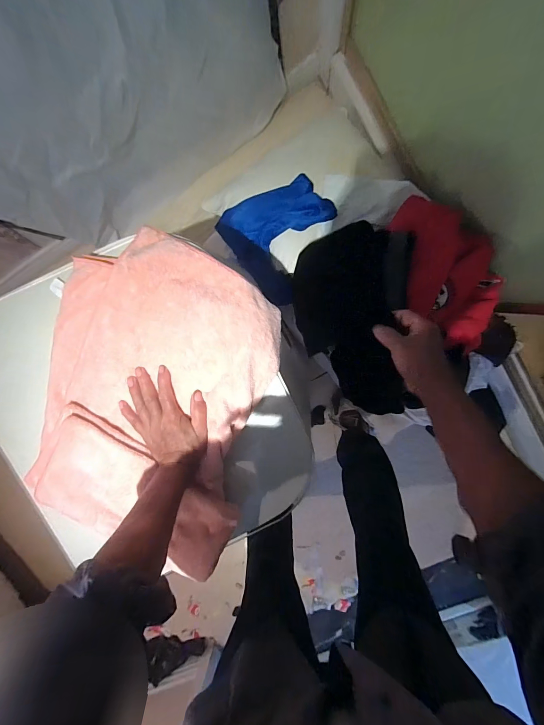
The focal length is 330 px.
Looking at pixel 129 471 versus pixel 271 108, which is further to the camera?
pixel 271 108

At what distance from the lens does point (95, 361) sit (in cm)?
52.0

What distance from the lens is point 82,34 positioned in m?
0.522

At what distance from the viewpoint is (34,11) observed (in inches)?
18.51

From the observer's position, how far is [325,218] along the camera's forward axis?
0.718 meters

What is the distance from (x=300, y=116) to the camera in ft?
3.119

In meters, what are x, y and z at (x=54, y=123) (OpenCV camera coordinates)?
(-0.423, -0.465, 0.635)

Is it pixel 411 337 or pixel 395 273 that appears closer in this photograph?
pixel 411 337

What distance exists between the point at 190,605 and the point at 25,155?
56.94 inches

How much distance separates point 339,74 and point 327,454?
1030 mm

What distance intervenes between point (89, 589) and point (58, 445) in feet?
0.967

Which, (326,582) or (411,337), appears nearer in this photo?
(411,337)

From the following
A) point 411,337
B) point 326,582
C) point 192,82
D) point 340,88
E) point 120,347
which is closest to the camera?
point 411,337

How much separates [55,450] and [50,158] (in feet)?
2.031

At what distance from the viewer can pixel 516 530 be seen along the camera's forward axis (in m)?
0.318

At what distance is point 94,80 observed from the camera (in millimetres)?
600

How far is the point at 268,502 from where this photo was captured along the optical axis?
0.570m

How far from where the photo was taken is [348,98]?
0.828 metres

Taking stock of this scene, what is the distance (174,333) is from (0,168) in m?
0.542

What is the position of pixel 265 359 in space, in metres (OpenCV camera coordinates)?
(-0.010, -0.004, 0.497)

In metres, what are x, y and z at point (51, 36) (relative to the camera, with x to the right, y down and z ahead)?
(-0.340, -0.504, 0.504)

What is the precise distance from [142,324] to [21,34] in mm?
461

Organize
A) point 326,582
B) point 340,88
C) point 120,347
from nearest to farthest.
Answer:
point 120,347
point 340,88
point 326,582
